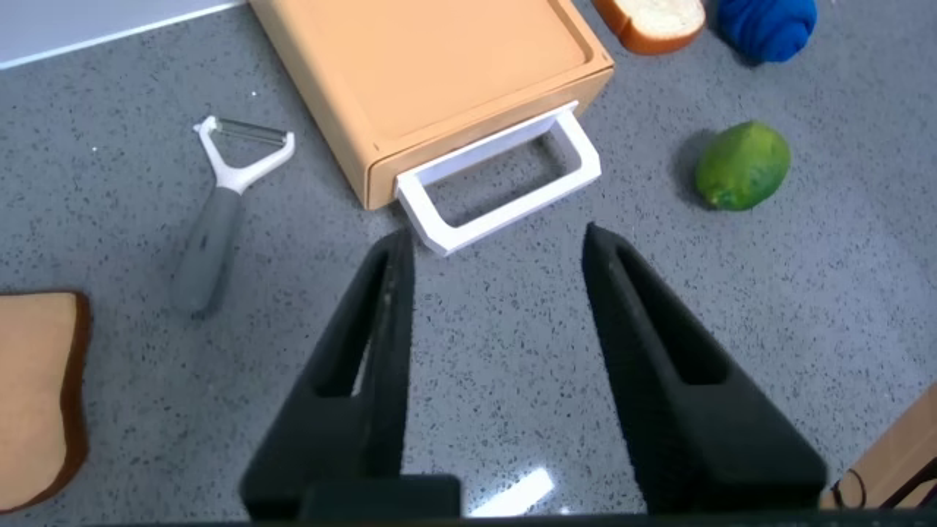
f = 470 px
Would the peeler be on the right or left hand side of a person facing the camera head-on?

Right.

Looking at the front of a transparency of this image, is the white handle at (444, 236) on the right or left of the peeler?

Right.

